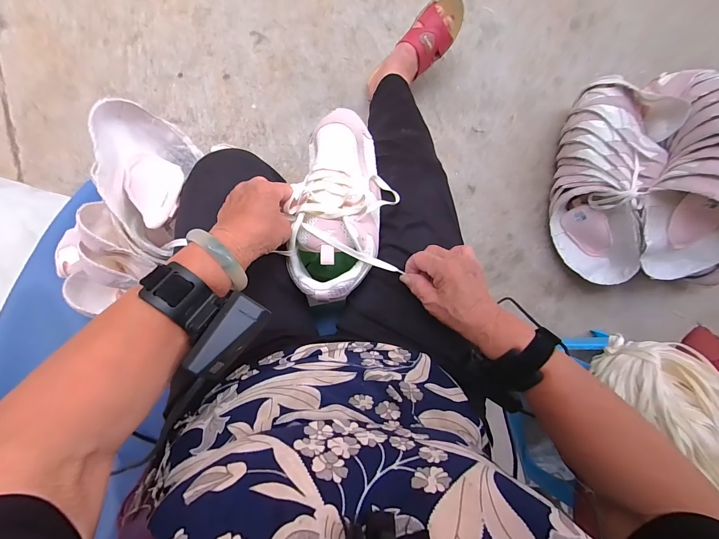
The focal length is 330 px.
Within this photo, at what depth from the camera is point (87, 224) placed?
41.6 centimetres

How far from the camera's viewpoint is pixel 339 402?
0.926 ft

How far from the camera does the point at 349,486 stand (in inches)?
8.10

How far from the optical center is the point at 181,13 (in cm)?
72.2

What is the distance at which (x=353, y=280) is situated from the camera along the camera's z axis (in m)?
0.39

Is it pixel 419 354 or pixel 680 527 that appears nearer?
pixel 680 527

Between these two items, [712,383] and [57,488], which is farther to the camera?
[712,383]

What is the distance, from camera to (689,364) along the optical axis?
46.6 centimetres

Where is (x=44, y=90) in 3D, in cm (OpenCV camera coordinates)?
(-66.3, -37.7, 68.8)

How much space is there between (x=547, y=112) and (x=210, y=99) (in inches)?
31.97

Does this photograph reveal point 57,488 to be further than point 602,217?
No

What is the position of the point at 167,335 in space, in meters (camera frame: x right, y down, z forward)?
(-0.143, 0.049, 0.243)

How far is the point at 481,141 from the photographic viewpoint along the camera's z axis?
0.80 metres

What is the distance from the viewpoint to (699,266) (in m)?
0.71

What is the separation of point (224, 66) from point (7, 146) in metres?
0.48

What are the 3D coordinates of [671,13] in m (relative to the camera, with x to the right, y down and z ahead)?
(0.757, -0.623, 0.792)

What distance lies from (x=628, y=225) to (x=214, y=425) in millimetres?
834

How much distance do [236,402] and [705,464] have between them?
597 mm

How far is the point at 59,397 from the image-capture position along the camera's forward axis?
19.6 cm

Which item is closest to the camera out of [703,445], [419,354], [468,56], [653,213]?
[419,354]

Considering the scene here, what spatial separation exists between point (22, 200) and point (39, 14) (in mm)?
397

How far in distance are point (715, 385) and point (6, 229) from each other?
1282mm

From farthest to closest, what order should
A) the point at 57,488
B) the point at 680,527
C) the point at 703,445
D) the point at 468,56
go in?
the point at 468,56
the point at 703,445
the point at 680,527
the point at 57,488
